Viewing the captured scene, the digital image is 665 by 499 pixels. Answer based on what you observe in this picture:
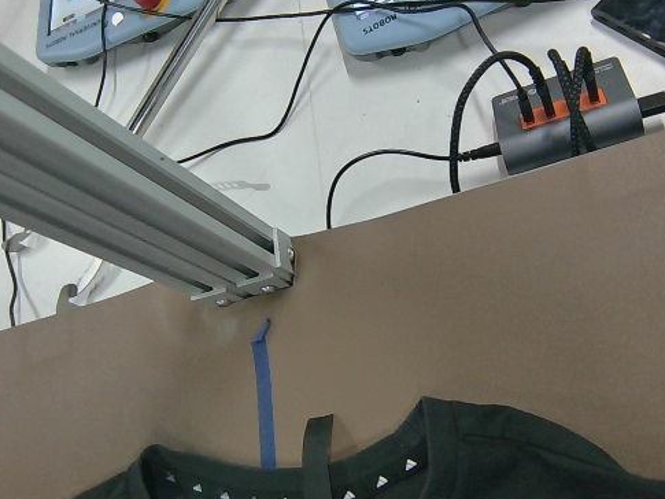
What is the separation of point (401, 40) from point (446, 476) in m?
0.350

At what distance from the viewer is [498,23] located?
519 mm

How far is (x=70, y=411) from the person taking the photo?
44.5cm

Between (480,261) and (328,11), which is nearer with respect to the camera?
(480,261)

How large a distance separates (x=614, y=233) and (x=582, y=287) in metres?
0.033

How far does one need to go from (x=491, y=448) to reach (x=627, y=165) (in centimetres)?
16.6

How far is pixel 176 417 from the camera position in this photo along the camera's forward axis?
1.339ft

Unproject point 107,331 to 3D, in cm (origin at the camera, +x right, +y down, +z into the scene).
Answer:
(-15.8, 5.7, 45.2)

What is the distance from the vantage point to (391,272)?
373mm

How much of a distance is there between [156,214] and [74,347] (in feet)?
0.707

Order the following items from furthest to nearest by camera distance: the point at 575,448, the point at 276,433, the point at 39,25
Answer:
the point at 39,25 → the point at 276,433 → the point at 575,448

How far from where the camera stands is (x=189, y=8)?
0.645 metres

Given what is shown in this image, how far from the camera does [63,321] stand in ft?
1.552

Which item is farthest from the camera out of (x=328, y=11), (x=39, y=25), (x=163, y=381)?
(x=39, y=25)

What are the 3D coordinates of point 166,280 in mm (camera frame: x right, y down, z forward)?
(-95, 18, 368)

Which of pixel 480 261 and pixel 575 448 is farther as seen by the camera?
pixel 480 261

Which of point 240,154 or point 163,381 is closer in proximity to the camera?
point 163,381

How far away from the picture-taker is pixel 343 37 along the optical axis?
54.8 centimetres

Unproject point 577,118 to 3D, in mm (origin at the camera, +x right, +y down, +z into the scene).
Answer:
(144, -77, 367)

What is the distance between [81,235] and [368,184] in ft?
0.886

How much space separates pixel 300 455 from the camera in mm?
365

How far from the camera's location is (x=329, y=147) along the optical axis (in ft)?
1.816

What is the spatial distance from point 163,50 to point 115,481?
459 mm
